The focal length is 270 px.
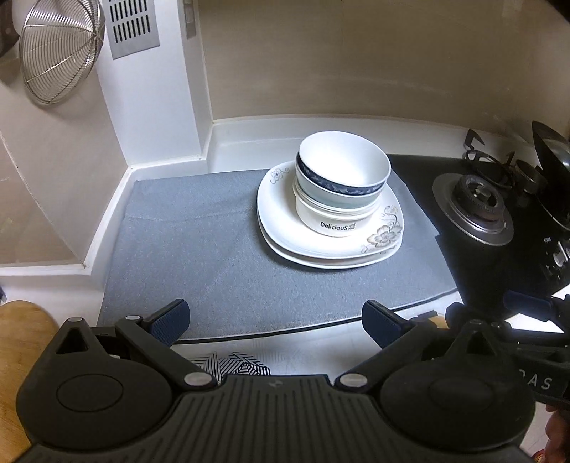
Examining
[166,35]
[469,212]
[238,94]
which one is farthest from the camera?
[238,94]

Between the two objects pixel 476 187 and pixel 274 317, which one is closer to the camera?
pixel 274 317

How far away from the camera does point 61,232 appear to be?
247 mm

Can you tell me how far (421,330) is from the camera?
0.272 feet

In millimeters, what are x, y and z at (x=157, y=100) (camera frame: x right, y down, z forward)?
(-200, -223, 345)

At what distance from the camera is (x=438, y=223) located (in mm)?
376

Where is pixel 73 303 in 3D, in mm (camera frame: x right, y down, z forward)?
(-309, 97, 289)

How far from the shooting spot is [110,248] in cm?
33.0

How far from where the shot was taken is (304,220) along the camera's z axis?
348mm

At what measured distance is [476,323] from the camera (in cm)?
7.5

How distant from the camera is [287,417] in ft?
0.15

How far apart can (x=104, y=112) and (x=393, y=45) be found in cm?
57.7

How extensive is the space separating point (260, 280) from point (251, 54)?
42.2 centimetres

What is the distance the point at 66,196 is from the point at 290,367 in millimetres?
342

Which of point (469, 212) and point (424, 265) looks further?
point (469, 212)

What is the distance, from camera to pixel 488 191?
1.286 ft

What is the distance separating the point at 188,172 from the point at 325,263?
301mm
